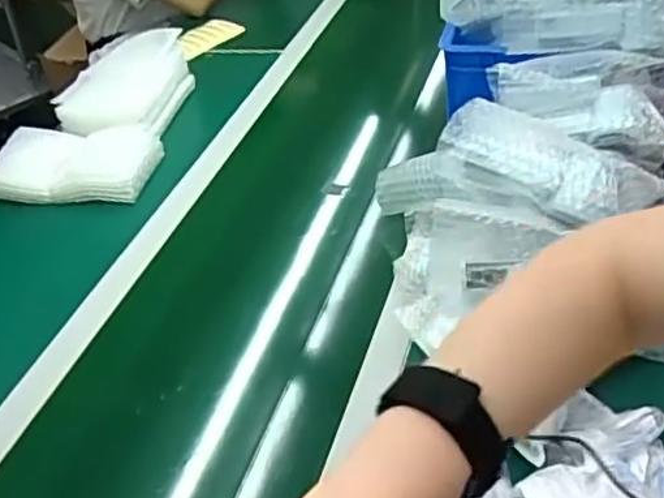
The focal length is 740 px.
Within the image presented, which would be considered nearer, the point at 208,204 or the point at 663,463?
the point at 663,463

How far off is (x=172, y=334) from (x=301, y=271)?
32.3 centimetres

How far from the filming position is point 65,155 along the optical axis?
105.5 cm

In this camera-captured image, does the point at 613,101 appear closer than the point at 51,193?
Yes

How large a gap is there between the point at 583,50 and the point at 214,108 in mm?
639

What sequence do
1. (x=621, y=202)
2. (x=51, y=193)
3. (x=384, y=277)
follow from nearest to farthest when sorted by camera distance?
(x=621, y=202)
(x=51, y=193)
(x=384, y=277)

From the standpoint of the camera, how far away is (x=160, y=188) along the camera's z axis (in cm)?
107.8

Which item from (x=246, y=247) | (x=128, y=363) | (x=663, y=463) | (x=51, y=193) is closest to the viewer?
(x=663, y=463)

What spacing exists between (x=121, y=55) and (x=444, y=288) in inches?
29.15

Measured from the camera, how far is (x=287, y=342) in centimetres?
150.6

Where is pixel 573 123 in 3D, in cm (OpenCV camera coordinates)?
(25.2, -13.1, 76.9)

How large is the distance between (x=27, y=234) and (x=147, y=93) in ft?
1.065

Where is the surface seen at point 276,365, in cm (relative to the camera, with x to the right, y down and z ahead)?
(-10.9, 23.0, 146.6)

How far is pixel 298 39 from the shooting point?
1336 millimetres

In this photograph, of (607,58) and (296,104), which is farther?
(296,104)

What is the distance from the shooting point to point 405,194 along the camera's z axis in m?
0.855

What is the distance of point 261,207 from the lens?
1.655m

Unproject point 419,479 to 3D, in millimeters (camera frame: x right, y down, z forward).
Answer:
(36, 95, 305)

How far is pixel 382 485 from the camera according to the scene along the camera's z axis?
12.02 inches

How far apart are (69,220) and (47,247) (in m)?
0.051

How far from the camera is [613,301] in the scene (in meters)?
0.340

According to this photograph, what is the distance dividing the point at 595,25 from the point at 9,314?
0.867m

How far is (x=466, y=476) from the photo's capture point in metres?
0.319
